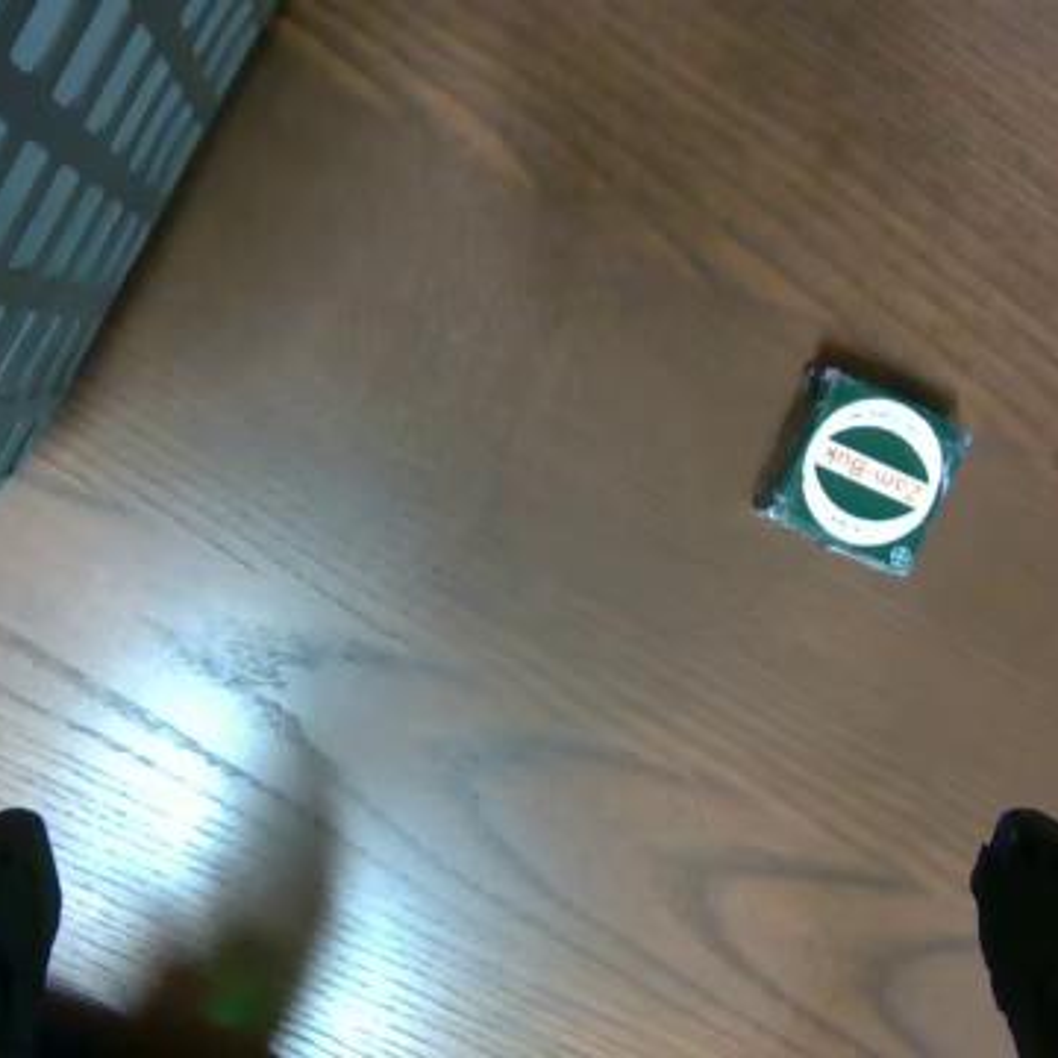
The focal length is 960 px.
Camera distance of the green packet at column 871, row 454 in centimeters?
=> 36 centimetres
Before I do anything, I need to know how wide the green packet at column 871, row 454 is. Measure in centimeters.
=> 6 centimetres
